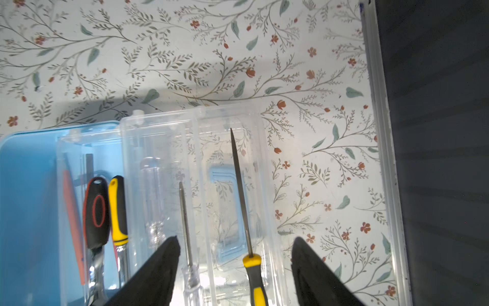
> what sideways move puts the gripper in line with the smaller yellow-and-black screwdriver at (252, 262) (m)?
0.016 m right
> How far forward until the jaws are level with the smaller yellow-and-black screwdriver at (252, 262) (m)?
0.033 m
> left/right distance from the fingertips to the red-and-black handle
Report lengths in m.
0.144 m left
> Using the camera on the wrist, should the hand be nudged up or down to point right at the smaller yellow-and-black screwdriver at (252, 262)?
down
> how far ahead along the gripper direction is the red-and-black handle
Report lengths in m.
0.076 m
